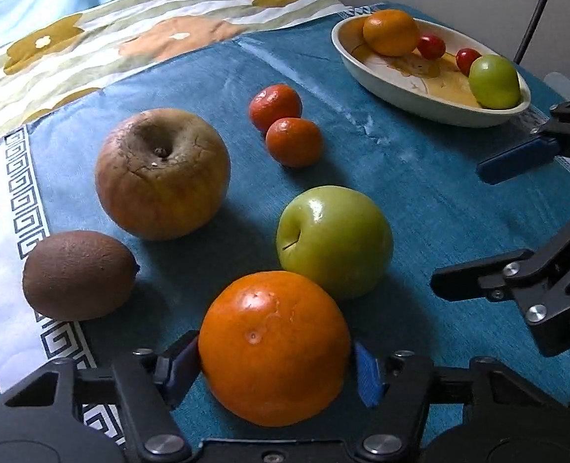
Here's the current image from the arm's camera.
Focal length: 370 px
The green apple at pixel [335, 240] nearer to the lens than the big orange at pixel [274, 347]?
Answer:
No.
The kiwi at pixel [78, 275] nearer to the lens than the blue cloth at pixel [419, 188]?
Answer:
Yes.
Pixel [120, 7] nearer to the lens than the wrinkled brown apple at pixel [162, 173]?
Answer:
No.
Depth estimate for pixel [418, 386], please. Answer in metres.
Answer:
About 0.08 metres.
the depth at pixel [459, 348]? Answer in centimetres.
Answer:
About 17 centimetres.
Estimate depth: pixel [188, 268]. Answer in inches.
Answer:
About 8 inches.
